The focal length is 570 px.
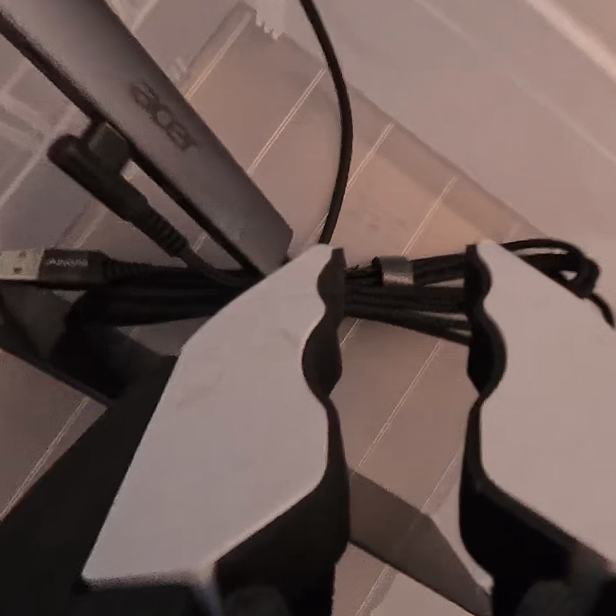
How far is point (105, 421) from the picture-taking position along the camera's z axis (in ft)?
0.294

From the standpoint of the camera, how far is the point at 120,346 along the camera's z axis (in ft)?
0.694

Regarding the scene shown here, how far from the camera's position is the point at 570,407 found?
7.9cm

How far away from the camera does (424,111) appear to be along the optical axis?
21.0cm

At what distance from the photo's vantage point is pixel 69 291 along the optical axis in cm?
21.2

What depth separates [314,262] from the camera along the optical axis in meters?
0.120

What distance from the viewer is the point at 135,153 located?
0.488ft

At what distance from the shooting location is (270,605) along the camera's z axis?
6.2 cm
